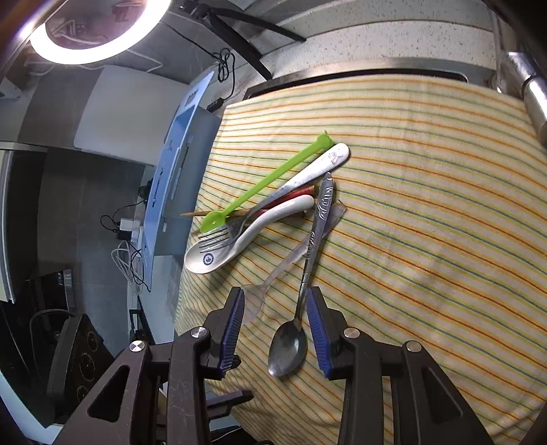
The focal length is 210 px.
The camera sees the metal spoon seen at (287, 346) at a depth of 15.8 centimetres.
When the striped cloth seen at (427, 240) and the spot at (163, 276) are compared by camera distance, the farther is the spot at (163, 276).
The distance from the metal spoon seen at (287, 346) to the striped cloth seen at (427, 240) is 13.1 centimetres.
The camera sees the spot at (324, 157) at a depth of 15.6 centimetres.
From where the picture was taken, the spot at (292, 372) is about 15.2 centimetres away.
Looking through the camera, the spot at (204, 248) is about 24.2 centimetres away.
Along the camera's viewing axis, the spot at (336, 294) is 13.8 centimetres out.
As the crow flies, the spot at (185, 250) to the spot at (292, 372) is 28.1 centimetres.
